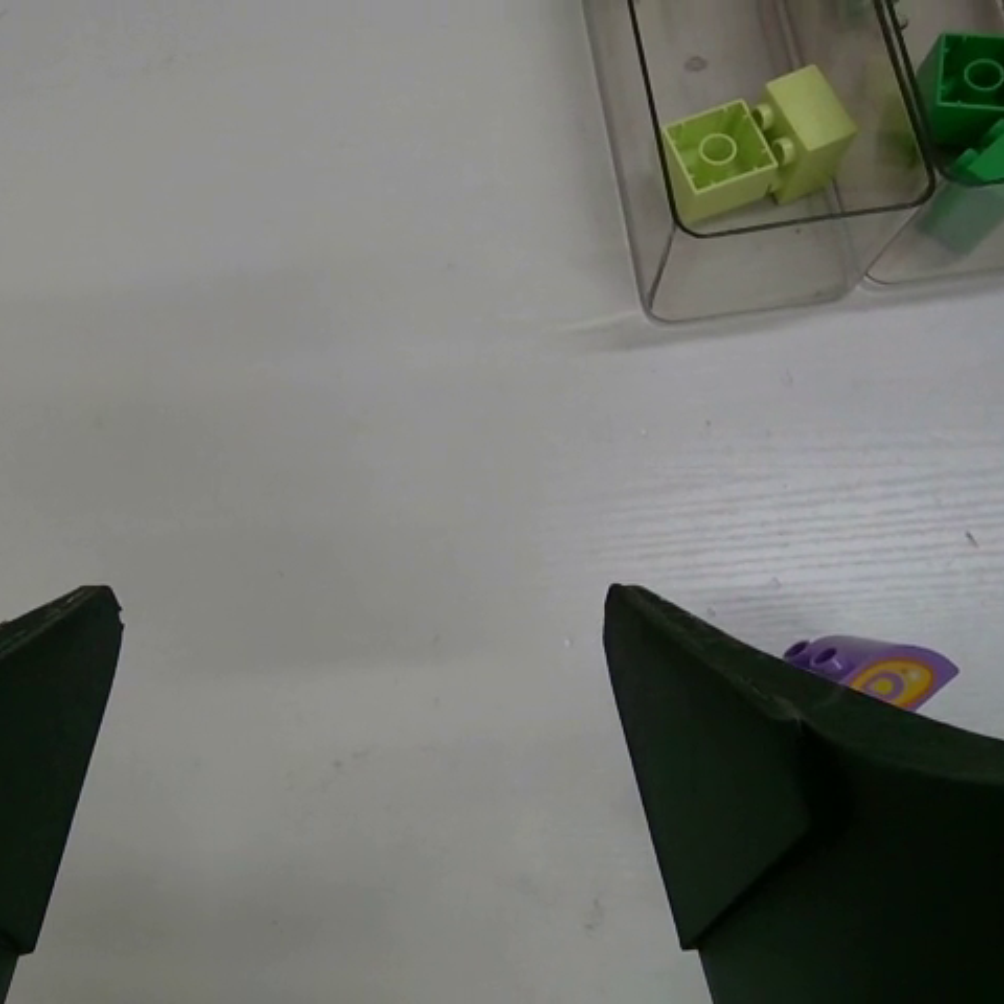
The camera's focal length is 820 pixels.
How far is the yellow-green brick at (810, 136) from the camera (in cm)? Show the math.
True size ~ 4.2 cm
Edges: (798, 72), (820, 189)
Size in the image = sqrt((820 - 798)**2 + (189 - 72)**2) = 119 px
Distance from the camera = focal length * true size / size in the image = 820 * 4.2 / 119 = 28.9 cm
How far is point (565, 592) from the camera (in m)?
0.287
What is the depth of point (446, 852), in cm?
27.2
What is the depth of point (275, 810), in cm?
28.3
